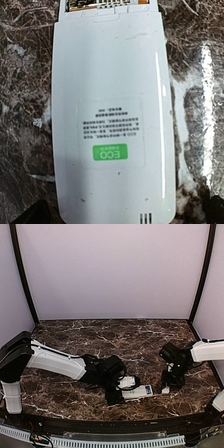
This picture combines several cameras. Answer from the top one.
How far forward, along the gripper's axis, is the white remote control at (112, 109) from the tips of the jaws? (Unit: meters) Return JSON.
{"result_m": 0.015}
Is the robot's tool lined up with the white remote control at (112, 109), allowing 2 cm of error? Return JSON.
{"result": false}
